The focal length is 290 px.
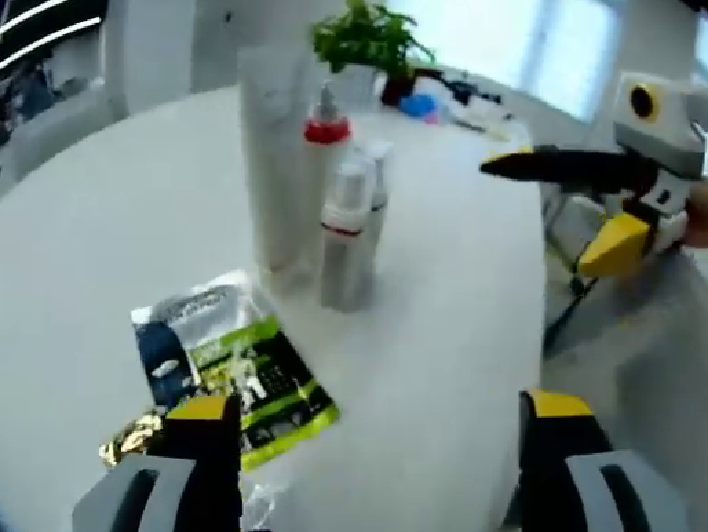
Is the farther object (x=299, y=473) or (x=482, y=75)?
(x=482, y=75)

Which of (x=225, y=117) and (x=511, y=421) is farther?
(x=225, y=117)

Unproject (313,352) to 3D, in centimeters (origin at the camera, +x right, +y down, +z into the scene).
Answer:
(-3.1, 6.4, 21.1)

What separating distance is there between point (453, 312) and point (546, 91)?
2.143m

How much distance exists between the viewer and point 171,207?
32.0 cm

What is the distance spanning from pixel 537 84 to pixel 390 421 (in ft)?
7.397

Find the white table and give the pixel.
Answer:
[80, 263]

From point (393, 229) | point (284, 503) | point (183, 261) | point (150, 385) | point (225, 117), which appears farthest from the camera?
point (225, 117)

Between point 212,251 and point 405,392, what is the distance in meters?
0.223

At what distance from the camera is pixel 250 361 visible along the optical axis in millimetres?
191

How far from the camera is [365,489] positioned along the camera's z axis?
5.54 inches

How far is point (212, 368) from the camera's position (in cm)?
18.1

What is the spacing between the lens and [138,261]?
0.248 metres

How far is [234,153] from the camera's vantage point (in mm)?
449

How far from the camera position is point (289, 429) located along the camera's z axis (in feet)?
0.534

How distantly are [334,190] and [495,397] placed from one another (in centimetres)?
19.4

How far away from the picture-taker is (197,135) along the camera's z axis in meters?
0.513

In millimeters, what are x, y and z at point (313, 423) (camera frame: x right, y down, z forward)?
(-27, 101, 168)
